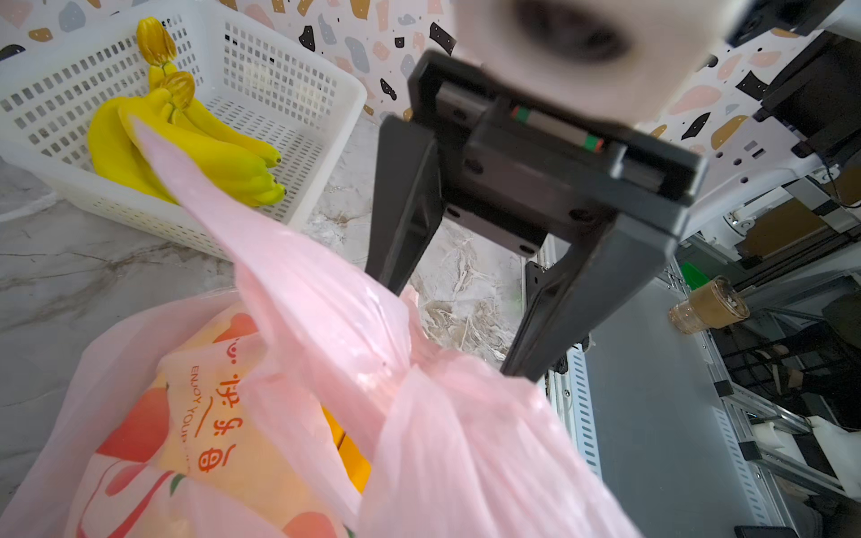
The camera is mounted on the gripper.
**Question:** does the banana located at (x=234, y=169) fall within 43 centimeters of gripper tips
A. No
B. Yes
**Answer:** B

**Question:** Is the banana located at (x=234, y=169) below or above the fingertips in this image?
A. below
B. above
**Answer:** B

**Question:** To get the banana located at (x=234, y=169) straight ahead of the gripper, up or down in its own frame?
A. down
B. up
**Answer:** B

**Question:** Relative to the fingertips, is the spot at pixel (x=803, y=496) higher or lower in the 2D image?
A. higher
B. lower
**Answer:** B

